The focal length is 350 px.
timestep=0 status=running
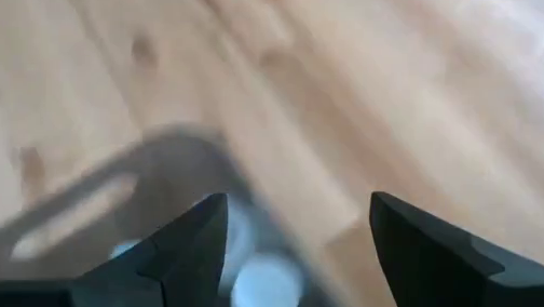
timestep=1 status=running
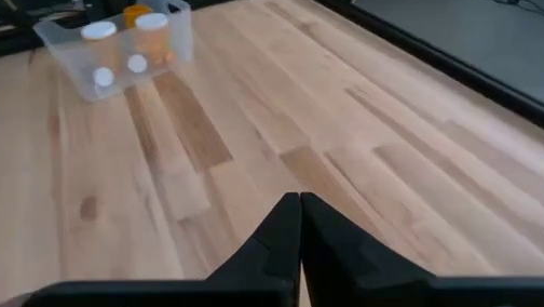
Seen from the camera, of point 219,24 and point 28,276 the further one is point 219,24.
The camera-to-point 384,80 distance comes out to 47.9 centimetres.
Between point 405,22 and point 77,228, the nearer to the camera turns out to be point 77,228.
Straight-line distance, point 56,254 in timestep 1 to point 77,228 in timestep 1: 2.8 centimetres.
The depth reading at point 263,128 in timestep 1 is 42.1 centimetres.
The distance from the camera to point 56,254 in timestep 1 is 31.0 centimetres.
